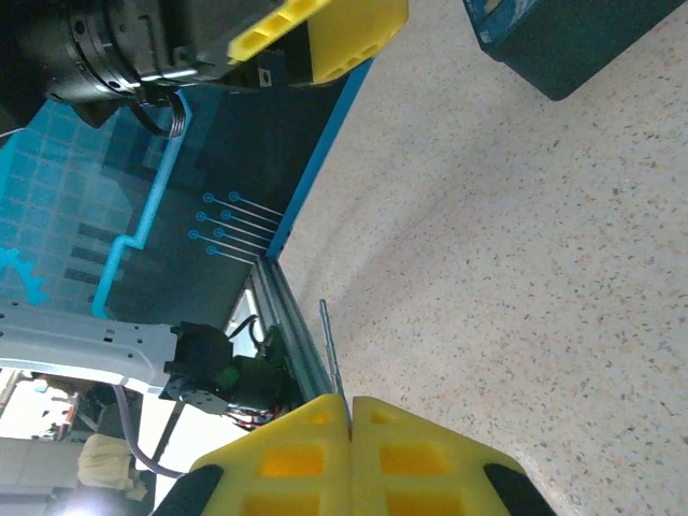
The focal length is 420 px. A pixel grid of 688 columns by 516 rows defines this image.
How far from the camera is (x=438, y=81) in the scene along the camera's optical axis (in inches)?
17.73

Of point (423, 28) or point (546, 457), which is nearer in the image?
point (546, 457)

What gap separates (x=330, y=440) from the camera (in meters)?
0.07

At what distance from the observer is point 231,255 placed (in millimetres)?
785

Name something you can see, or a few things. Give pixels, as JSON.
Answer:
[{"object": "key", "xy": [331, 348]}]

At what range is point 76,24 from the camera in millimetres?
200

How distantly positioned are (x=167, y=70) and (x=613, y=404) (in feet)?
0.85

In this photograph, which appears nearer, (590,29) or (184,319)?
(590,29)

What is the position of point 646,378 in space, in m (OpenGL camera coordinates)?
(0.148, -0.058, -0.205)

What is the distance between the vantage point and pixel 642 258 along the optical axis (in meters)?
0.22

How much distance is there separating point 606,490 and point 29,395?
5967 mm

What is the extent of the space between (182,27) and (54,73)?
0.11m

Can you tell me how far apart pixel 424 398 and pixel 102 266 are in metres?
0.62

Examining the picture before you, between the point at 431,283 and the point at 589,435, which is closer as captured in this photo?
the point at 589,435

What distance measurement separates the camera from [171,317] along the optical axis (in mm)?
803

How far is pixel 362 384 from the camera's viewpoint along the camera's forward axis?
1.321 feet

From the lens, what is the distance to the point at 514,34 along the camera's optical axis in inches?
10.11

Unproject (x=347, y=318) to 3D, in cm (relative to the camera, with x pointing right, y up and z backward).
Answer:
(0.2, -6.2, -46.1)
